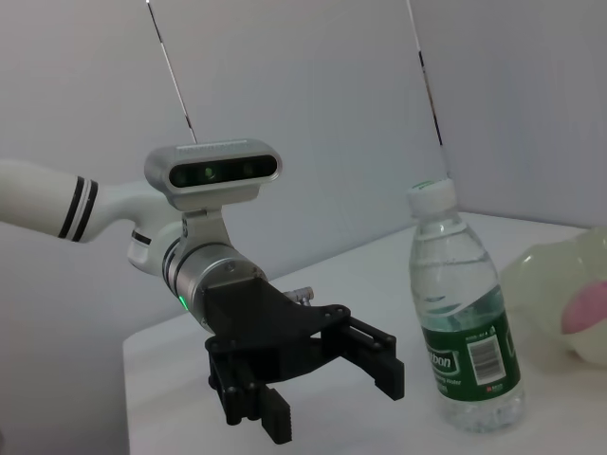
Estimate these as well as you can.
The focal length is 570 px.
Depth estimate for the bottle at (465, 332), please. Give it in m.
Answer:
Roughly 0.383 meters from the viewpoint.
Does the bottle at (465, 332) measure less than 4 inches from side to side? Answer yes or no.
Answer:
Yes
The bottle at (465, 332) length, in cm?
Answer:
Probably 17.7 centimeters.
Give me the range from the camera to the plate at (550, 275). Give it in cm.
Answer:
Looks like 53.8 centimeters.
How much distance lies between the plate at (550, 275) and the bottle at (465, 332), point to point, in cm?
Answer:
My estimate is 19.8 centimeters.
